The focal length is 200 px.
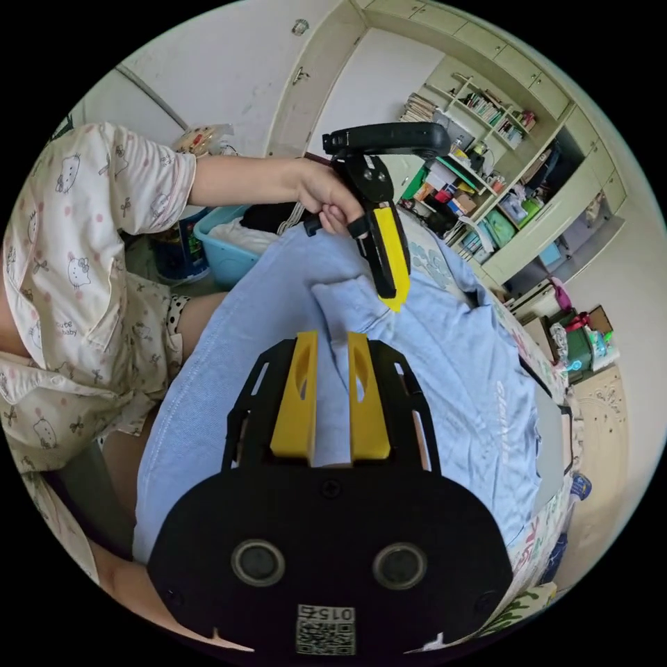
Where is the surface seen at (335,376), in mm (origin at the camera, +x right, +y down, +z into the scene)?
(0, 44, 234)

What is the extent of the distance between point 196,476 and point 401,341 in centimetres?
31.8

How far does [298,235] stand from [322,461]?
1.131ft

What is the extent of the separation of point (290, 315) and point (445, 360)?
0.283 m

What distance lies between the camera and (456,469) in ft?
0.790

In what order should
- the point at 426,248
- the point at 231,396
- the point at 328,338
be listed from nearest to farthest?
the point at 231,396 < the point at 328,338 < the point at 426,248

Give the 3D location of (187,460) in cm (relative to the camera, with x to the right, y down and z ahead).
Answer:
(-14.3, 11.6, 13.7)

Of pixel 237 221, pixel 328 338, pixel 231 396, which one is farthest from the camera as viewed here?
pixel 237 221

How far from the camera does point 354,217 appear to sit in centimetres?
22.0

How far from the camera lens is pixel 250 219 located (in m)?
0.874

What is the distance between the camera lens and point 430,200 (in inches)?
86.05

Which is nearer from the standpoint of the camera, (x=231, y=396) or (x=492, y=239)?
(x=231, y=396)

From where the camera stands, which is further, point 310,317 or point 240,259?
point 240,259

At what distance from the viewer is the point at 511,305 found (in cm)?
206.8

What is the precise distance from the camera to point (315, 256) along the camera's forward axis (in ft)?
1.012

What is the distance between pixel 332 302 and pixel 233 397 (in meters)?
0.173

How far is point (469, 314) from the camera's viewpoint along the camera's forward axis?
0.460 meters

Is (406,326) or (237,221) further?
(237,221)

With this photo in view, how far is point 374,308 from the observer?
0.299m

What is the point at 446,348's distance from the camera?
13.73 inches

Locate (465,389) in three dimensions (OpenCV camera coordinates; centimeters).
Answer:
(25.3, 9.6, 32.5)

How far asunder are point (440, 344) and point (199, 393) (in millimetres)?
384

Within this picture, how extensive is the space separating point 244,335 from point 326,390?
0.370 ft
